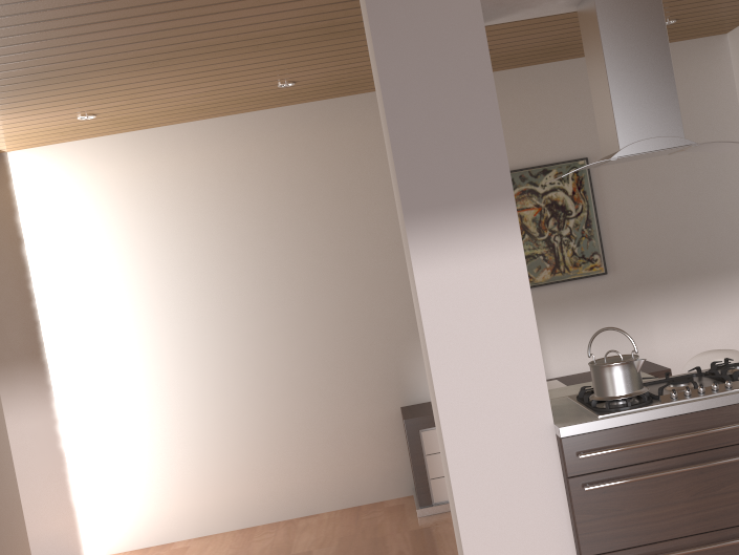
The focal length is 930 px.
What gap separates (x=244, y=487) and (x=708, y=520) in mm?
3666

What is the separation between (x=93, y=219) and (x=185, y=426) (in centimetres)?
147

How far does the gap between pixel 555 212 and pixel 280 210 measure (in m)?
1.84

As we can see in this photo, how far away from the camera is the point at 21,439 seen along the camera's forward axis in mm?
6211

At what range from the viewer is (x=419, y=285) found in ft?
10.7

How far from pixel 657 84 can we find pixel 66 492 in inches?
184

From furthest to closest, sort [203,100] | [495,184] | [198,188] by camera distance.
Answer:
[198,188], [203,100], [495,184]

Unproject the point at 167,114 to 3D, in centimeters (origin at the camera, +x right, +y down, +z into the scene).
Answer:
(-124, -100, 583)

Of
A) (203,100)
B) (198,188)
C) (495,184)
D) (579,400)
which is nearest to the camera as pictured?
(495,184)

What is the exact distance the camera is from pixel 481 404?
3.28 m

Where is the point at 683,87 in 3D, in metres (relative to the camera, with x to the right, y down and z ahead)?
(2.14, -1.29, 6.21)

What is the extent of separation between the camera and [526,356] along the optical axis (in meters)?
3.28

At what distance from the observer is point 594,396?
11.1ft

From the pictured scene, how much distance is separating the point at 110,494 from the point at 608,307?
3.53 meters

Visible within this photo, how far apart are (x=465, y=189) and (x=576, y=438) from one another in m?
0.95

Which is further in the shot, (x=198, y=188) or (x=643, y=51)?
(x=198, y=188)

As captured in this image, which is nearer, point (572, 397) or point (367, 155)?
point (572, 397)

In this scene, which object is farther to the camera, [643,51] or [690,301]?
[690,301]

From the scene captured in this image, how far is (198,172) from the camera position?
6195 millimetres

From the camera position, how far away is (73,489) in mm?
6219

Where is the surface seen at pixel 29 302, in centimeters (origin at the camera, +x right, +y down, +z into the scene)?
(-220, 16, 620)

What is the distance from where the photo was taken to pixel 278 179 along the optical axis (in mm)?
6200

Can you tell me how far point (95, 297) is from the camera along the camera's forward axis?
6.20 m
